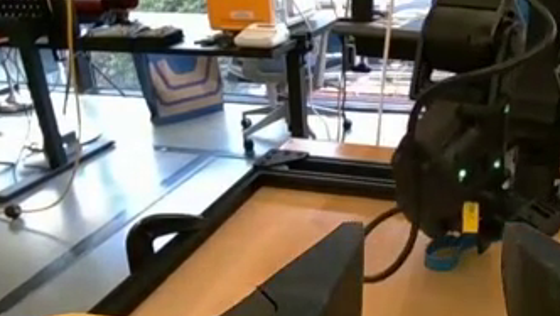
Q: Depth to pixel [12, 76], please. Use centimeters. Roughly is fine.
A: Close to 381 centimeters.
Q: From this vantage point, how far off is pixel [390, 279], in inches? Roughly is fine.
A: I'd estimate 21 inches.
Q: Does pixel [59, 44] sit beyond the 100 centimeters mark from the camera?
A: yes
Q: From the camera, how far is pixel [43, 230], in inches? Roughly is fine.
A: Roughly 100 inches.
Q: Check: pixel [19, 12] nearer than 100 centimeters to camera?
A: no
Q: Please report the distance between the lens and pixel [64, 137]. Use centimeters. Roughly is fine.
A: Looks like 318 centimeters.
